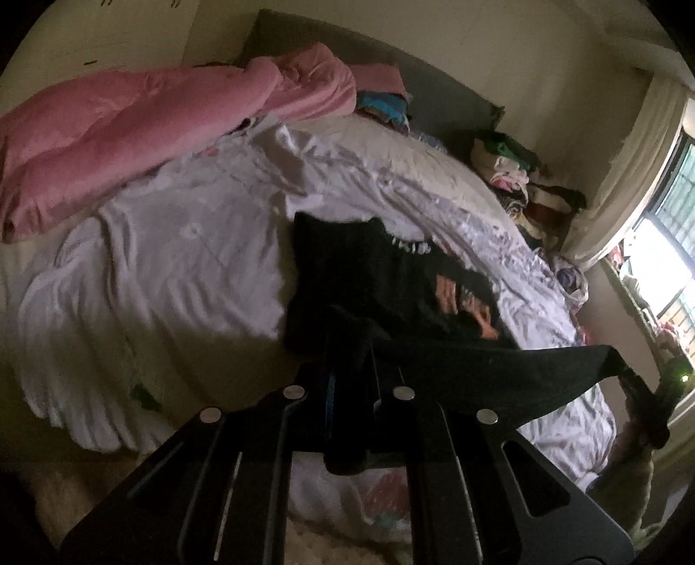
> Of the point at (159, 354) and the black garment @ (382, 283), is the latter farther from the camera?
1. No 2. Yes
2.
